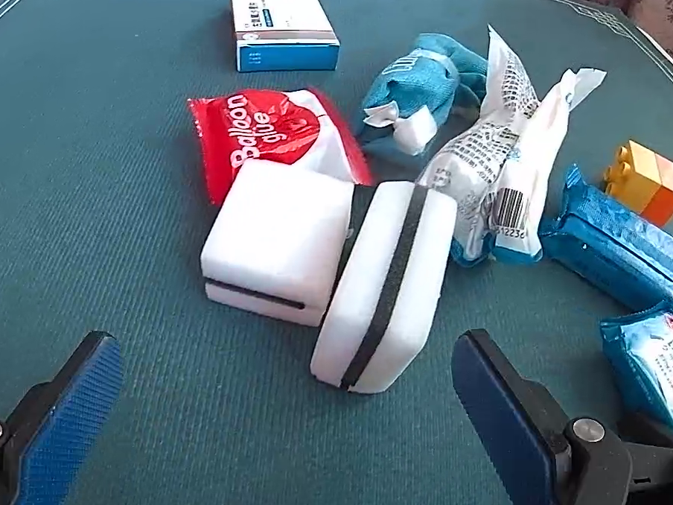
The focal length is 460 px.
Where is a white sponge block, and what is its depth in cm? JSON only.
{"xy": [272, 247], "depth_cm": 15.0}
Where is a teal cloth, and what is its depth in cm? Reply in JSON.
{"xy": [20, 199], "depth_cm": 19.3}
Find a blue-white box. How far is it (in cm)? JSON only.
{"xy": [281, 25], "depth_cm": 27.7}
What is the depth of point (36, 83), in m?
0.261
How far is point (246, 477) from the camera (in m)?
0.123
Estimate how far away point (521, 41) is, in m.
0.349
